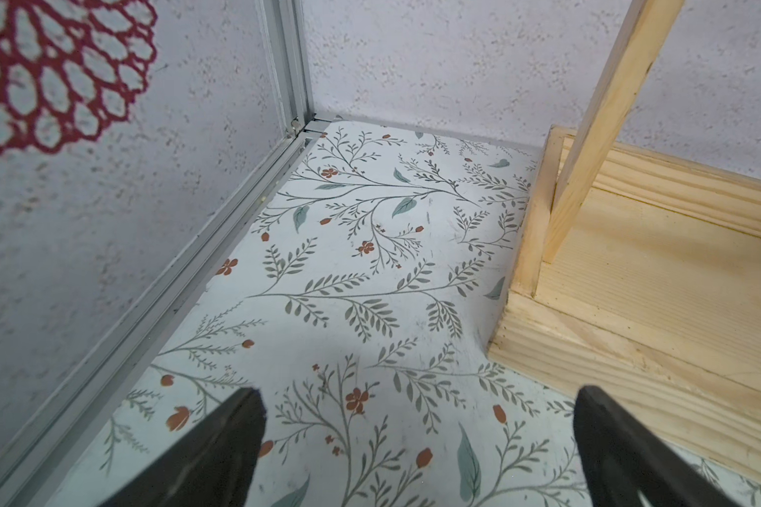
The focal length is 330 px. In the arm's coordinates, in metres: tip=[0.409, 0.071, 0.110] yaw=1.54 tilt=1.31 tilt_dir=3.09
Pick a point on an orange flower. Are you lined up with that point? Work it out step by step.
Orange flower: pixel (177, 420)
Where the gripper would land if it went straight down: (410, 494)
Gap right in the image ≈ -0.128 m
Gap up in the image ≈ 0.028 m
Image right, in the arm's axes = (cos(yaw), sin(yaw)) = (cos(1.54), sin(1.54)) = (0.031, 1.000)
Image up, in the arm's axes = (-sin(yaw), cos(yaw)) = (-1.000, 0.031)
Move = gap right * image right + gap up * image up = -0.128 * (0.031, 1.000) + 0.028 * (-1.000, 0.031) = (-0.032, -0.127) m
Target = tip + move = (0.409, 0.071) + (-0.032, -0.127) = (0.377, -0.056) m
Length of the move = sqrt((-0.032)^2 + (-0.127)^2) = 0.131 m
Lined up (within 0.02 m)? 0.131 >= 0.02, so no
